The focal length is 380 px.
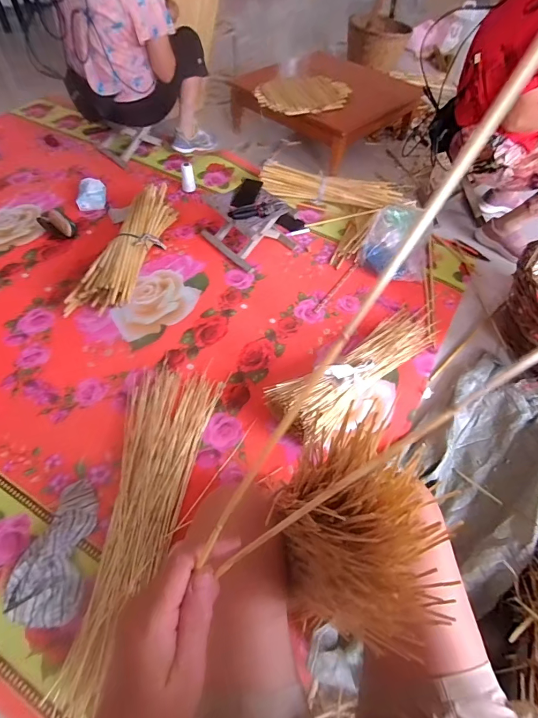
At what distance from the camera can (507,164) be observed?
1.27 m

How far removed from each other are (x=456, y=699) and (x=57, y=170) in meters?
2.11

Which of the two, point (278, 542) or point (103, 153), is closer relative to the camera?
point (278, 542)

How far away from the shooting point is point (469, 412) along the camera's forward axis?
41.08 inches

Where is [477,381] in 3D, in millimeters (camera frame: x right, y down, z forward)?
(597, 64, 1082)

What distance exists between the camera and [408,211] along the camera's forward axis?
4.814ft

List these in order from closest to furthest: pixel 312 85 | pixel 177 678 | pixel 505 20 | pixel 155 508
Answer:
1. pixel 177 678
2. pixel 155 508
3. pixel 505 20
4. pixel 312 85

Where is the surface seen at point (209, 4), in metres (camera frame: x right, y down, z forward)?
(-0.279, -1.655, 1.770)

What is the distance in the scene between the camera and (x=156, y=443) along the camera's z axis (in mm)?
926

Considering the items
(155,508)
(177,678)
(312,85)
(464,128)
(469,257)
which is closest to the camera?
(177,678)

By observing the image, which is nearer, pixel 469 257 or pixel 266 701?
pixel 266 701

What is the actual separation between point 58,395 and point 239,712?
89.7 centimetres

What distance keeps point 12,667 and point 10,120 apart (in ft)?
7.33

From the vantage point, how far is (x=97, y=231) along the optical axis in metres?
1.46

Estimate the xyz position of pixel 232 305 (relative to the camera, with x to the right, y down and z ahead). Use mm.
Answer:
(-118, -171, 1215)

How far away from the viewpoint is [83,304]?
1.19 meters

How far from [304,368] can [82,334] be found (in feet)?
2.25

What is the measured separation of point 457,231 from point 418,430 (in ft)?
3.43

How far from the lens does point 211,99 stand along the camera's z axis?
81.05 inches

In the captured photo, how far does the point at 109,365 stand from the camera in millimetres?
1101

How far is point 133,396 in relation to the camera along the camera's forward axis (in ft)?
3.33

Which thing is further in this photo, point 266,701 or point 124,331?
point 124,331

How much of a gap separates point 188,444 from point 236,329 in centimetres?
39.5
